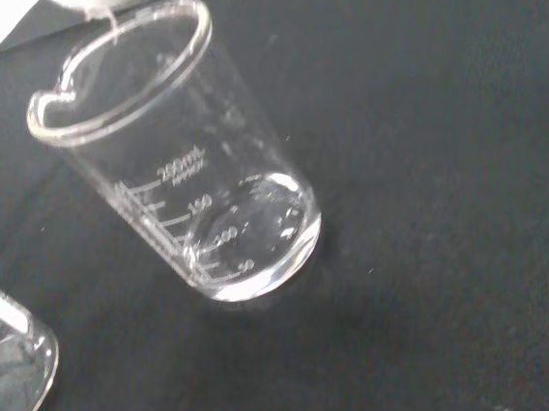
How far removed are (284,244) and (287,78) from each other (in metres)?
0.128

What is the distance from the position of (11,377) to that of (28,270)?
8.3 centimetres

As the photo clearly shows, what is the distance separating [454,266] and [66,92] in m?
0.147

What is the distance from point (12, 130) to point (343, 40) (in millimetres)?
262

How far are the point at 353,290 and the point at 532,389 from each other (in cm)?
6.6

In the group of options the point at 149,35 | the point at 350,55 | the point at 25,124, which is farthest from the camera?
the point at 25,124

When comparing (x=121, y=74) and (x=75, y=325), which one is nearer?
(x=121, y=74)

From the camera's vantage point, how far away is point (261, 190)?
0.670 ft

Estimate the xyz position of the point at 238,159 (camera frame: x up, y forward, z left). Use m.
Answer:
(0.015, 0.195, 0.012)

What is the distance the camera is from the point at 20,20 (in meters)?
0.609

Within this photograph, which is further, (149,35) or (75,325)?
(75,325)

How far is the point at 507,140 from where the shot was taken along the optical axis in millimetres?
219

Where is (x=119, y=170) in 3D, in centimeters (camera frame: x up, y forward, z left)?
(1.1, 18.7, 4.9)

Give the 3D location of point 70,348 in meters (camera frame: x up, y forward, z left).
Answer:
(-0.061, 0.254, 0.087)

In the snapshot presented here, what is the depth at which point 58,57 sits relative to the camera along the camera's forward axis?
1.621 ft

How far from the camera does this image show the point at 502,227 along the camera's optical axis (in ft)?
0.642

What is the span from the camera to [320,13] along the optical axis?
1.130 feet

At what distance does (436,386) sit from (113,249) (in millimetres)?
173

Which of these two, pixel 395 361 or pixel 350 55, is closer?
pixel 395 361

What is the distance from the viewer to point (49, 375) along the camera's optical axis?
0.806 ft

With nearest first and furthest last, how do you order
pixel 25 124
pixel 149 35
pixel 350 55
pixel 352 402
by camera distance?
pixel 352 402 → pixel 149 35 → pixel 350 55 → pixel 25 124

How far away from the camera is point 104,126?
0.568 ft

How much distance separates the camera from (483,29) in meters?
0.268
